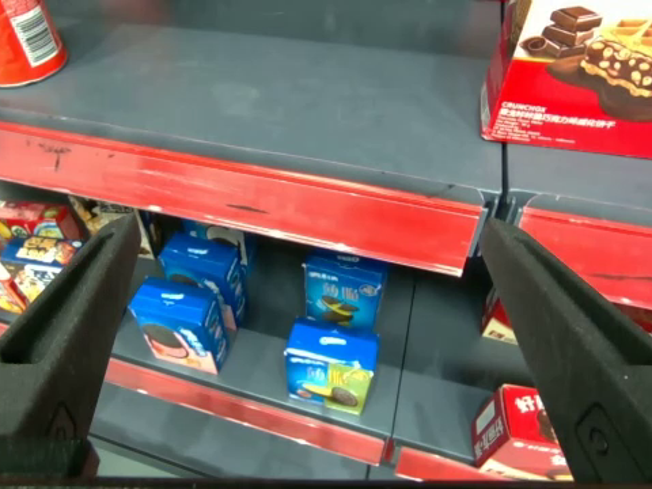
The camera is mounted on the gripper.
How far is the point at (167, 379) from me, looking through this camera (inches)? Use a full sentence.
From the look of it, the point at (167, 379) is 22.8 inches from the camera.
Find which of the point at (394, 35) and the point at (630, 94) lies farther from the camera. Use a full sentence.
Measured from the camera, the farther of the point at (394, 35) and the point at (630, 94) is the point at (394, 35).
which is deeper the point at (587, 74) or the point at (67, 417)
Use a full sentence.
Between the point at (587, 74) and the point at (67, 417), the object deeper in the scene is the point at (587, 74).
What distance is there between the point at (167, 379) and the point at (360, 196) (inches)? Use a full sentence.
The point at (167, 379) and the point at (360, 196) sit about 17.9 inches from each other.
i need the depth for the point at (299, 68)
I need it in inches. Use a full sentence.
Seen from the camera, the point at (299, 68) lies at a depth of 12.7 inches.
In this image, is the point at (360, 196) over 15 inches away from the camera?
no
